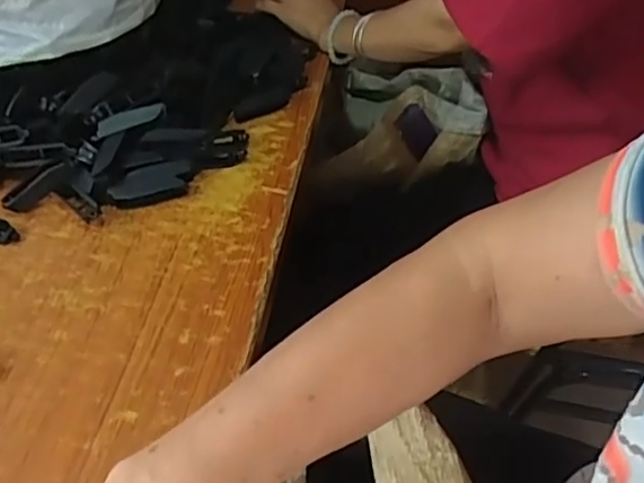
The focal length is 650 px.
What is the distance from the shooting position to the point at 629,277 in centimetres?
27.2

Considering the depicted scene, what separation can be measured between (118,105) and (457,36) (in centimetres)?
34.7

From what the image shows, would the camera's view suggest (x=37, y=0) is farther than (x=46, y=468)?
Yes

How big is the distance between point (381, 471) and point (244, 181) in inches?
12.54

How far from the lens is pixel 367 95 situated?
103.6 cm

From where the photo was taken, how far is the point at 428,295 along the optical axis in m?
0.340

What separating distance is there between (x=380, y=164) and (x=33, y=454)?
557mm

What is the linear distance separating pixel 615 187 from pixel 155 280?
0.383 m

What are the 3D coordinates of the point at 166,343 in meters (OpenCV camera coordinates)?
(-0.119, 0.079, 0.503)

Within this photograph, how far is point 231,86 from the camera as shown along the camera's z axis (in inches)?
28.38

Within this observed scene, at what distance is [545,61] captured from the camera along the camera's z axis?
0.613 metres

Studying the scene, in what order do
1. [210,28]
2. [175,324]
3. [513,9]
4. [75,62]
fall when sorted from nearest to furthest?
[175,324] → [513,9] → [75,62] → [210,28]

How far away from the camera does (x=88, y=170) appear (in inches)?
24.40

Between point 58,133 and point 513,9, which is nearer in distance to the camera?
point 513,9

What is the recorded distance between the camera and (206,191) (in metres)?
0.629

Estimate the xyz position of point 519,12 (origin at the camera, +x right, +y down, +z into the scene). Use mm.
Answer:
(176, -203, 575)

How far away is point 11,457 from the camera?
0.435m

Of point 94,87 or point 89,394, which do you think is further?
point 94,87

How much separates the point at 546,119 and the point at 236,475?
0.526 metres

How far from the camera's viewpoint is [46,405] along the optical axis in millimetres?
462

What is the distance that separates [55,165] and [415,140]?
1.593 ft

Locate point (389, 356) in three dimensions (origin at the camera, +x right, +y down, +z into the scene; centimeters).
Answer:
(3.5, 5.9, 33.2)

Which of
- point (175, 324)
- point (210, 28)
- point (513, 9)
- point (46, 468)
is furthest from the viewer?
point (210, 28)
